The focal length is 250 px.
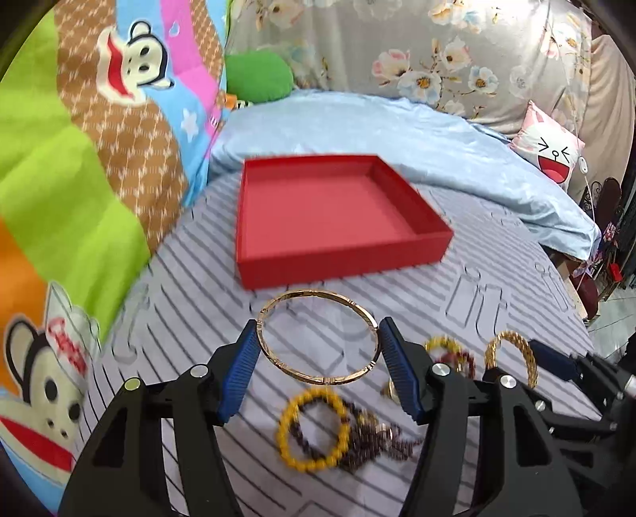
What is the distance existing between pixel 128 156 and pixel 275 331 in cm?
30.1

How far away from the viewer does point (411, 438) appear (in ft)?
0.49

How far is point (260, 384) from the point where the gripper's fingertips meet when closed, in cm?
9.7

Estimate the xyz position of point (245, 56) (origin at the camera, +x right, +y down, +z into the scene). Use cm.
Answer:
(-30.3, -84.1, 72.5)

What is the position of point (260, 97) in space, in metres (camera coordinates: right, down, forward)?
(-0.228, -0.639, 0.802)

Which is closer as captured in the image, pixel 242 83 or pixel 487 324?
pixel 487 324

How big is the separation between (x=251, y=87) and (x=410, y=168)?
734mm

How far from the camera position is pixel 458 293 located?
0.834ft

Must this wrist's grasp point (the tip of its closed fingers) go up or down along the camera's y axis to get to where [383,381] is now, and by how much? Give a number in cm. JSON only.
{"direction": "down", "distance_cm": 7.1}

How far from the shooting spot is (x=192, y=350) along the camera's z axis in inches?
7.58

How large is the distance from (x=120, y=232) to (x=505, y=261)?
54.0cm

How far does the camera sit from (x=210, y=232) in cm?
30.9

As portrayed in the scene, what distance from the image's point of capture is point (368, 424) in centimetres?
15.8

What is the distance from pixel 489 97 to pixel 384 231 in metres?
1.20

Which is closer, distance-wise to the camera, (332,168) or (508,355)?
(508,355)

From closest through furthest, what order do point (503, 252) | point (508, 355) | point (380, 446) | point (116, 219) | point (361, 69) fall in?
point (380, 446)
point (508, 355)
point (116, 219)
point (503, 252)
point (361, 69)

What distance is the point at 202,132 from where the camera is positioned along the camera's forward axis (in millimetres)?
407

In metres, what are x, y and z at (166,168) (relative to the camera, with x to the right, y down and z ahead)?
(-0.221, -0.131, 0.292)

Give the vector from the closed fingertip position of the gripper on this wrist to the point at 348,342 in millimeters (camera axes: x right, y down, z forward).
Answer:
(28, 41, 81)

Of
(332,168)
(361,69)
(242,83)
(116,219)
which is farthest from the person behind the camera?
(361,69)

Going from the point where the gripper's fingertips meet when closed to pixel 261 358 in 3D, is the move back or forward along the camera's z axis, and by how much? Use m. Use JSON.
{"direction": "forward", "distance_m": 0.065}

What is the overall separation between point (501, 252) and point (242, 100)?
0.95m

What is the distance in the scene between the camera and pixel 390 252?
25.1 centimetres

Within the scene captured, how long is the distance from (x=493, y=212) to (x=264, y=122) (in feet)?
1.97

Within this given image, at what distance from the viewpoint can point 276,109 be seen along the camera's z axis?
721 millimetres

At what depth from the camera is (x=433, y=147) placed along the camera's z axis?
1.784 ft

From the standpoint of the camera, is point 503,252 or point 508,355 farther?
point 503,252
